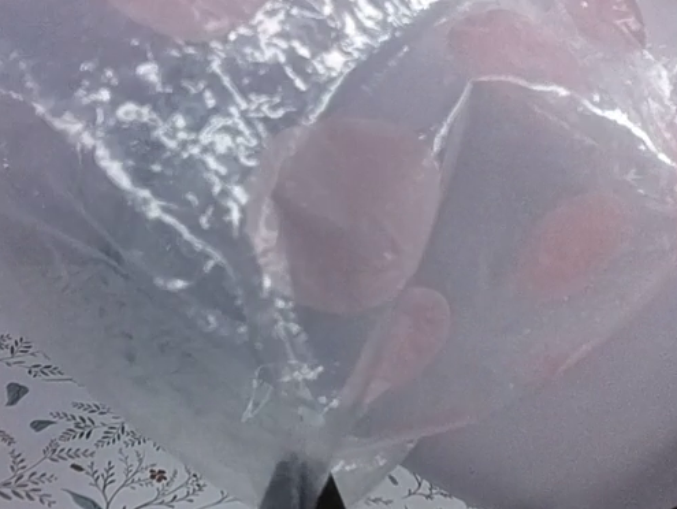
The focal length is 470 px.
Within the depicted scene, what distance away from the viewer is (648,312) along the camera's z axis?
460 millimetres

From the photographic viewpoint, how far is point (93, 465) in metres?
0.283

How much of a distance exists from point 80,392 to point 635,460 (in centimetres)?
63.1

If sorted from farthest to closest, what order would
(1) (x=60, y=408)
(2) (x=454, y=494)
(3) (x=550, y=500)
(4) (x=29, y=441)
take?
1. (3) (x=550, y=500)
2. (2) (x=454, y=494)
3. (1) (x=60, y=408)
4. (4) (x=29, y=441)

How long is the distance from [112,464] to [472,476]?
16.71 inches

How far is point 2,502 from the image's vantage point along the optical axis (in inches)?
8.17

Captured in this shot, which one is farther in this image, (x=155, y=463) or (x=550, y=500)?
(x=550, y=500)

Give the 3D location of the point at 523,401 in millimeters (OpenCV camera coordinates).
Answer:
(221, 174, 509)

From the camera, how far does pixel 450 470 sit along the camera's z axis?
1.734 ft

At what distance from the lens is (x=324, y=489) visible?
7.9cm

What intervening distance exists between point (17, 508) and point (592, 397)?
57.2 cm

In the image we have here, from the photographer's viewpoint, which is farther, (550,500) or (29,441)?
(550,500)

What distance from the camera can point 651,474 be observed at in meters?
0.468

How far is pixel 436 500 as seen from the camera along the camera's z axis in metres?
0.448

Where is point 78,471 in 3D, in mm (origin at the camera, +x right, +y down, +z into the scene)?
(-180, 156, 270)

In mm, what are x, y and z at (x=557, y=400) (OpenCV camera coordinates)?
(262, 173, 499)

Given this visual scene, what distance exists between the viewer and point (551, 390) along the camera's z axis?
50.0 cm

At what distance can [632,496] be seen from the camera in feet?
1.567

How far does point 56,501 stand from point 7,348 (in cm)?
17.3

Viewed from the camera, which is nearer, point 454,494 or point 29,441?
point 29,441

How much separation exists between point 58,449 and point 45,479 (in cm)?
3.4

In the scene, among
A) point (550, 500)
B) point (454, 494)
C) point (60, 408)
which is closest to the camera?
point (60, 408)

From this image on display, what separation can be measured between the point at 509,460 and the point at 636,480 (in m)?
0.185
